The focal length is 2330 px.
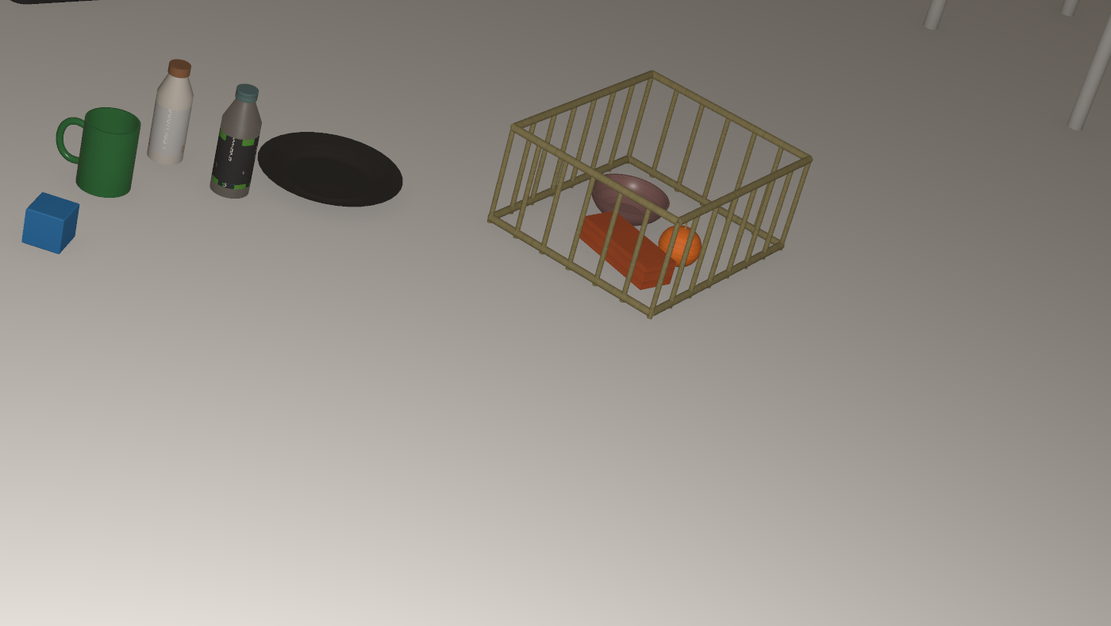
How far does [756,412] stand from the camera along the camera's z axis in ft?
9.96

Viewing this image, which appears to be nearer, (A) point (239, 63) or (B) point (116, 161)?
(B) point (116, 161)

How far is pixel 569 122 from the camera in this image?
3.34 metres

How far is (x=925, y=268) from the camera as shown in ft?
11.45

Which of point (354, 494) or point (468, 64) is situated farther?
point (468, 64)

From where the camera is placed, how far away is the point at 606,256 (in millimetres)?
3278

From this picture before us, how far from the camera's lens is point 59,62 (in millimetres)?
3399

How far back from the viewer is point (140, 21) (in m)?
3.57

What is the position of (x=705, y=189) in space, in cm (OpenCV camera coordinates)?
(22.4, -18.4, 347.6)

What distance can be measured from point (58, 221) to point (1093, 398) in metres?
1.44

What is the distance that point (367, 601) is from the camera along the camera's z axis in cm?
252.3

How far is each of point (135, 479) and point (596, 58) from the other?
1481mm

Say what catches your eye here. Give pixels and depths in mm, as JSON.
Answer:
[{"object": "bottle", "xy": [237, 144], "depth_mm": 3140}, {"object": "bowl", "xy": [628, 206], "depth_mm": 3425}]

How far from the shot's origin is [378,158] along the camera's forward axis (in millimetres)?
3345

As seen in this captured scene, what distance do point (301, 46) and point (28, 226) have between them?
2.599 feet

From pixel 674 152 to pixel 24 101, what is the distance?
0.99 meters

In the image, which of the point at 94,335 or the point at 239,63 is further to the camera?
the point at 239,63

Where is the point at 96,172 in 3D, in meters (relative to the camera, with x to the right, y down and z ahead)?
(-0.607, -0.185, 3.088)
